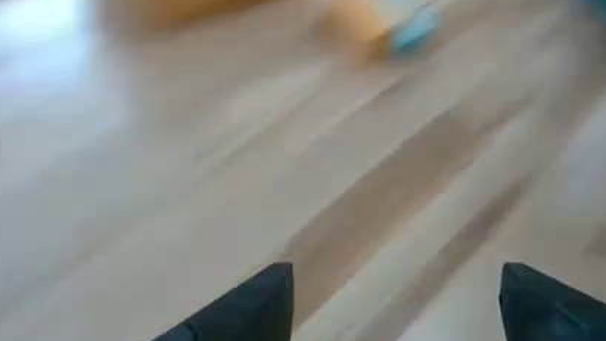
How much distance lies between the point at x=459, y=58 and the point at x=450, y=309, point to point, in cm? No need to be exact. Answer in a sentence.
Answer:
The vector from the point at x=459, y=58 to the point at x=450, y=309 has a length of 23 cm.
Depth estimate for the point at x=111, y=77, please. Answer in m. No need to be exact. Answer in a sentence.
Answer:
From where the picture was taken, the point at x=111, y=77 is about 0.35 m away.
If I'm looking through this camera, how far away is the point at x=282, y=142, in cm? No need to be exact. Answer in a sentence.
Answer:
Looking through the camera, the point at x=282, y=142 is about 33 cm away.
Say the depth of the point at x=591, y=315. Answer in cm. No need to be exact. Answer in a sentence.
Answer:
The distance between the lens and the point at x=591, y=315 is 7 cm.
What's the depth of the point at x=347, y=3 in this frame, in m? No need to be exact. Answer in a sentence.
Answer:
The point at x=347, y=3 sits 0.38 m from the camera.
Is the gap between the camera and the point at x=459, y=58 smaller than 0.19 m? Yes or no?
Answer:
no
